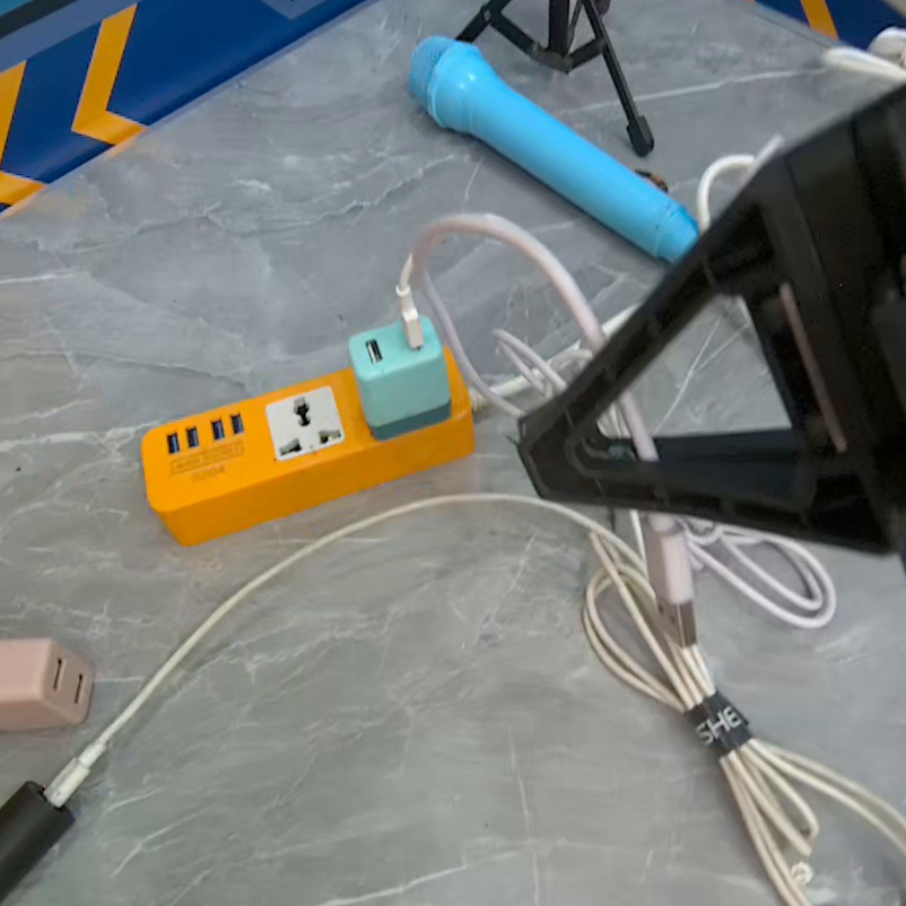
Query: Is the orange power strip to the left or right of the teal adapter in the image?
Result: left
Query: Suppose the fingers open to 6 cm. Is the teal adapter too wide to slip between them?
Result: no
